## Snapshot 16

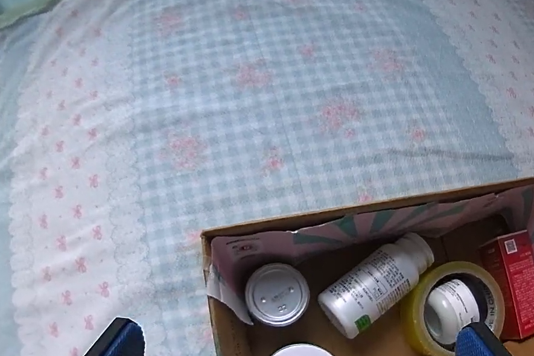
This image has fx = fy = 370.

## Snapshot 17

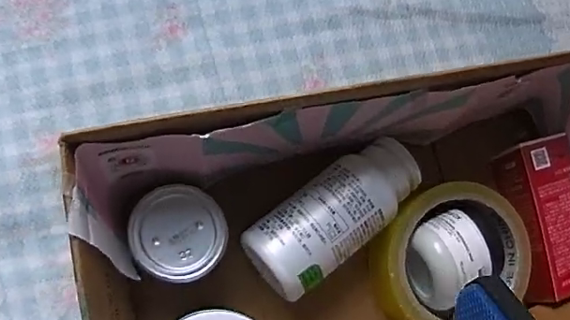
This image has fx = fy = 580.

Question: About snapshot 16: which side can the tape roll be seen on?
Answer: right

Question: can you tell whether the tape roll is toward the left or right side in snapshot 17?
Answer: right

